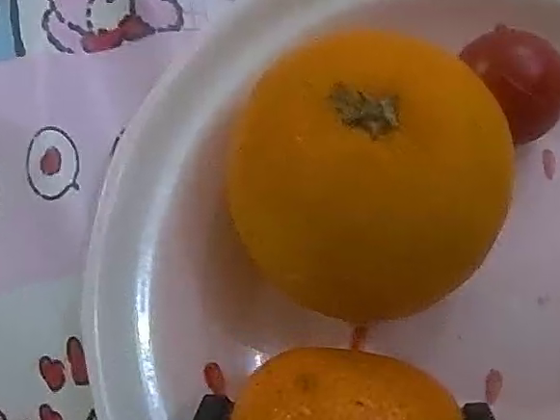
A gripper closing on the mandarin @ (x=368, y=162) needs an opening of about 59 millimetres.
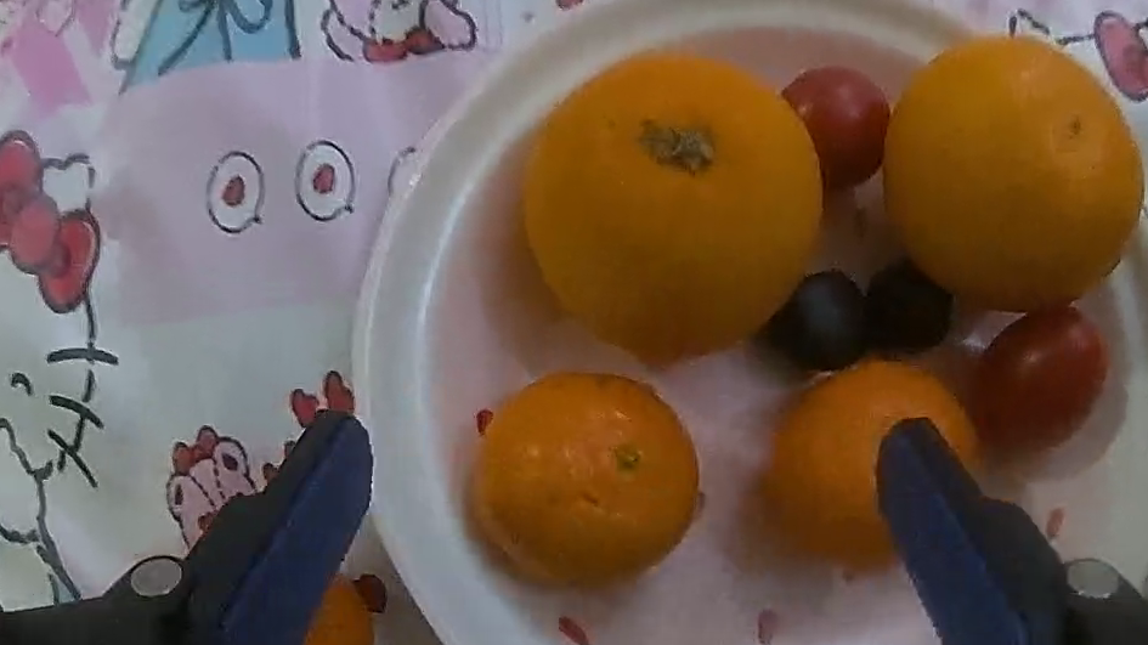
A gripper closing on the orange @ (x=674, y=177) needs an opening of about 59 millimetres.
